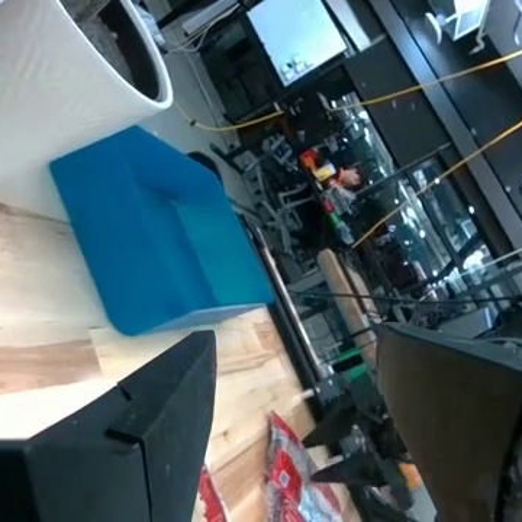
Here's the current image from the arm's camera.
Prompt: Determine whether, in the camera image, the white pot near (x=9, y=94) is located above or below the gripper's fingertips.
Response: Above.

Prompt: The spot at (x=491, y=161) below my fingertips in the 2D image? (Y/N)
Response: N.

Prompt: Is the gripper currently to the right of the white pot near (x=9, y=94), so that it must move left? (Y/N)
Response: Y.

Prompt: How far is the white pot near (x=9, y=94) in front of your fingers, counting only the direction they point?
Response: About 135 millimetres.

